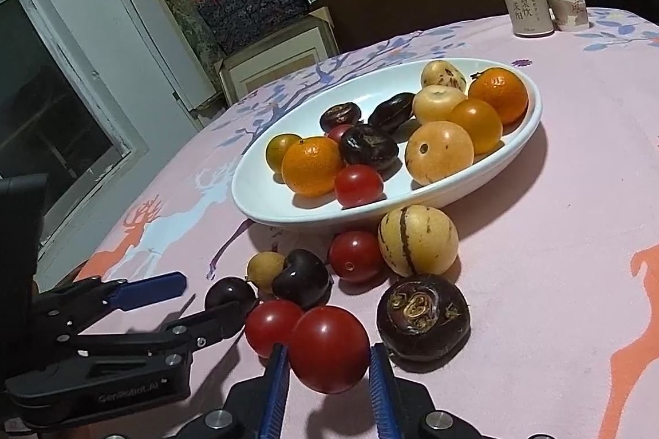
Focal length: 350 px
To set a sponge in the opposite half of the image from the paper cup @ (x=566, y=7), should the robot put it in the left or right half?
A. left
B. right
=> A.
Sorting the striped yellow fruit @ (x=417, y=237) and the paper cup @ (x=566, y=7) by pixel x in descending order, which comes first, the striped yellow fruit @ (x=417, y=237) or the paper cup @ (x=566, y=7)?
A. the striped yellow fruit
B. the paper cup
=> B.
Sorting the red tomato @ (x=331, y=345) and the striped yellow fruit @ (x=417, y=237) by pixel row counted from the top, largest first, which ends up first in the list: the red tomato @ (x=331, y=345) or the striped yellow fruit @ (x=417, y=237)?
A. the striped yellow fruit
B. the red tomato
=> B.
